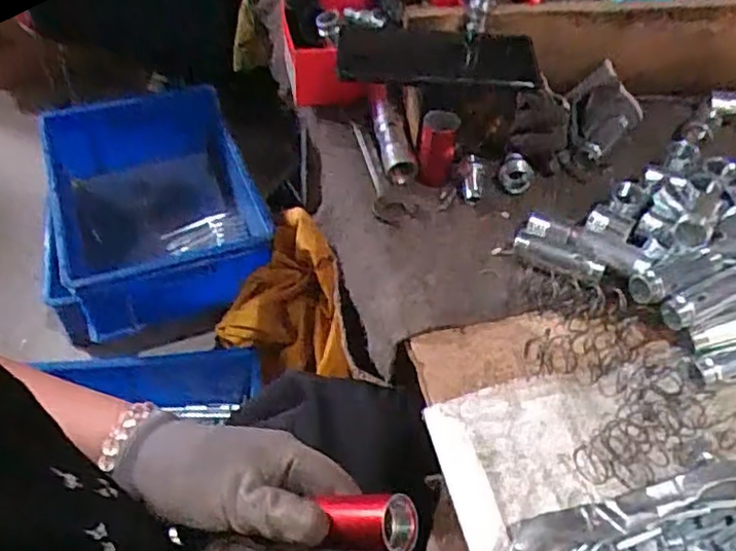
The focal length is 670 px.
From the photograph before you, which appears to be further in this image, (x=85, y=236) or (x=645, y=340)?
(x=85, y=236)

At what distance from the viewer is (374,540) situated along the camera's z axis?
0.342 m

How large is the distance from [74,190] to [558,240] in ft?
3.000

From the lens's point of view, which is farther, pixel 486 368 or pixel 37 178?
pixel 37 178

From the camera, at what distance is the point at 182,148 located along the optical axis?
1.169m

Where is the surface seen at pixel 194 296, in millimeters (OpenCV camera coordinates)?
(-272, 33, 1055)

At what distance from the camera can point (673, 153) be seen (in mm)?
601

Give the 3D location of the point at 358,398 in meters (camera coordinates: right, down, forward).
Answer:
(-0.008, 0.104, 0.569)

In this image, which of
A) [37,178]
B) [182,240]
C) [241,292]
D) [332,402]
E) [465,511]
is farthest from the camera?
[37,178]

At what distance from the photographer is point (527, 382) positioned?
0.458 meters

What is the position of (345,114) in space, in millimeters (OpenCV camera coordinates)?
(-20, -147, 616)

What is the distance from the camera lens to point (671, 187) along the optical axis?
0.572m

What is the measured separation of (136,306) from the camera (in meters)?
1.082

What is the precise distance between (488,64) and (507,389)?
12.27 inches

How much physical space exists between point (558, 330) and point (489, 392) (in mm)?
80

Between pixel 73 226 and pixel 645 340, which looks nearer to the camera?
pixel 645 340

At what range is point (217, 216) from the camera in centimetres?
110.7

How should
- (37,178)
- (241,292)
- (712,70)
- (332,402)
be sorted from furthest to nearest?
1. (37,178)
2. (241,292)
3. (712,70)
4. (332,402)

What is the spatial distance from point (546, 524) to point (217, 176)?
0.908 m

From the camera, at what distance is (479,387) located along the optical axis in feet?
1.529

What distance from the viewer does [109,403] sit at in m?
0.417

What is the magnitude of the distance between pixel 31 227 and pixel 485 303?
40.34 inches

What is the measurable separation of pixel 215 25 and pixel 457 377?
995mm
